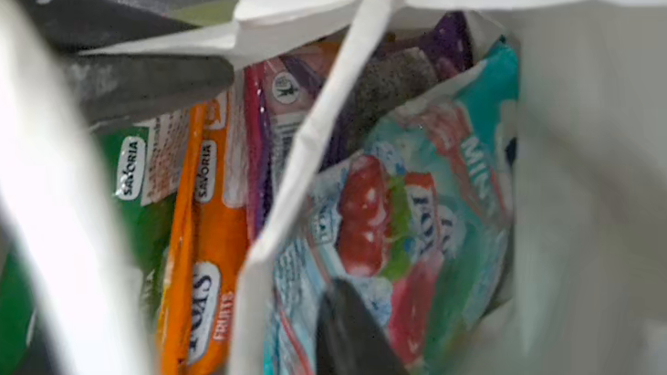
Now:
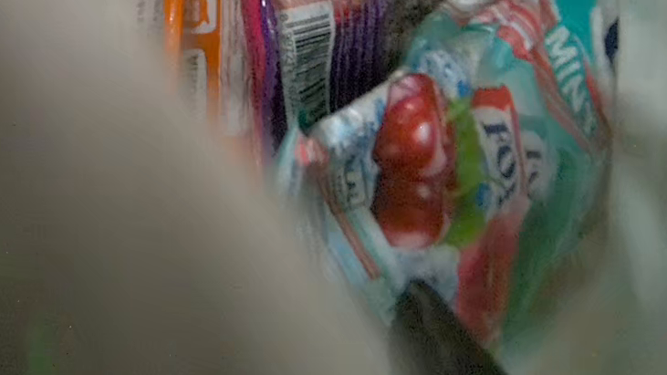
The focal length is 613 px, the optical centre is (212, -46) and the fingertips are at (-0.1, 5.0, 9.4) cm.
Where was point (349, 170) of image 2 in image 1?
[321, 216]
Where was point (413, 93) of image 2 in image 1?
[366, 167]
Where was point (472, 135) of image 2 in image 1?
[404, 202]
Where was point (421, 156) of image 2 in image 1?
[369, 211]
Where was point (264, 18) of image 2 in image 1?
[261, 121]
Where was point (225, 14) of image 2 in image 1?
[232, 117]
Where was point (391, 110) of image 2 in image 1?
[352, 177]
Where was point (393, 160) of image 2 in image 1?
[351, 212]
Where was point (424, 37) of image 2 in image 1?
[375, 133]
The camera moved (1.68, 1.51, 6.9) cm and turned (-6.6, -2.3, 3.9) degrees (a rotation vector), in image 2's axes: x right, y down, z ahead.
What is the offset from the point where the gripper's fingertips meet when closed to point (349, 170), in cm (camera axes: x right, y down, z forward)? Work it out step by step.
Same point in image 1: (321, 216)
Lens distortion: small, but non-square pixels can throw off triangulation
Depth ≈ 15.0 cm
Right of the camera ≈ 3.3 cm
Down from the camera ≈ 5.0 cm
From the fingertips = (right, down, depth) - fingertips = (3.3, 5.0, 15.0) - (-0.1, 5.0, 9.4) = (3.4, 0.0, 5.6) cm
Between the fingers? no
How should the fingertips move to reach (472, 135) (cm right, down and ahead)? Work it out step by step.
Same point in image 1: (404, 202)
Lens distortion: small
Without the rotation = (404, 202) rotated by (6.6, 2.3, -3.9) degrees = (437, 112)
Disparity in x = 437 - 472 = -35 px
Pixels from centre = 437 - 212 = 225 px
Depth = (focal length · move right - pixels from centre · move ahead) / disparity = (613 · 1.68 - 225 · 6.9) / (-35) = (1029.84 - 1552.5) / (-35) = -522.66 / (-35) = 14.9 cm
Right of the camera ≈ 6.3 cm
Down from the camera ≈ 4.1 cm
From the fingertips = (right, down, depth) - fingertips = (6.3, 4.1, 14.9) - (-0.1, 5.0, 9.4) = (6.4, -0.9, 5.5) cm
Between the fingers? no
